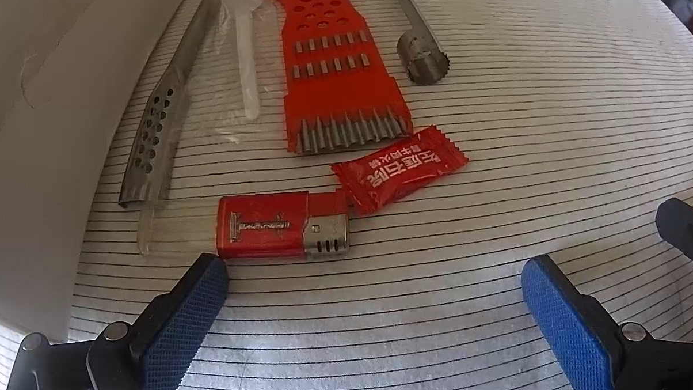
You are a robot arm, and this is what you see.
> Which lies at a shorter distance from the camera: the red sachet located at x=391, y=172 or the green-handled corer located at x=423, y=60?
The red sachet
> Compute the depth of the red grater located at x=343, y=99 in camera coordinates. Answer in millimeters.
About 147 millimeters
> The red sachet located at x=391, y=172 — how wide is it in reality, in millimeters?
About 20 millimeters
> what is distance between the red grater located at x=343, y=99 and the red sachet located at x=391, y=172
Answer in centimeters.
About 3.9 centimeters
